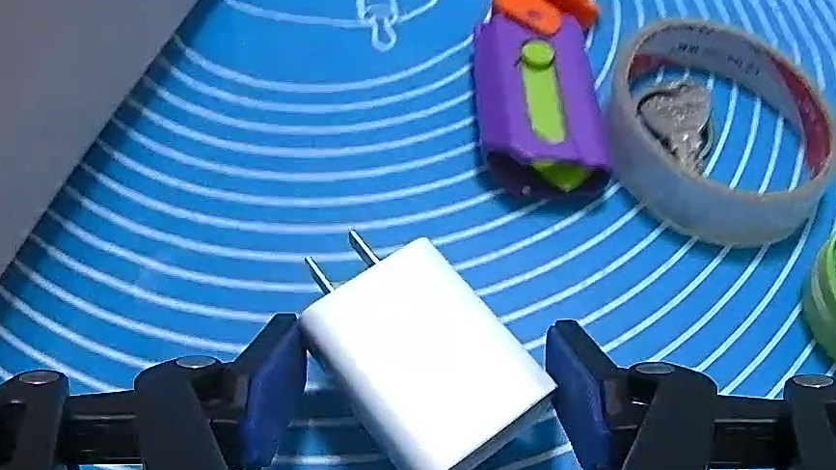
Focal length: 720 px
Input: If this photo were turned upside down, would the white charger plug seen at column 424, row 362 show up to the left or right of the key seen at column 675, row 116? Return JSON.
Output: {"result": "right"}
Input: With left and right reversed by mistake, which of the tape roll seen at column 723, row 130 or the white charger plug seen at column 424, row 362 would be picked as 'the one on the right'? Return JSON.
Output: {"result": "the white charger plug"}
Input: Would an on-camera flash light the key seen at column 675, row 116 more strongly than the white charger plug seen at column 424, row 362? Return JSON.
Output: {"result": "no"}
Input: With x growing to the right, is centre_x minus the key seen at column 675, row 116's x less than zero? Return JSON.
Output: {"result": "yes"}
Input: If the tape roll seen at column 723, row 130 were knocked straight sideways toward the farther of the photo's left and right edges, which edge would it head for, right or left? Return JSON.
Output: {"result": "left"}
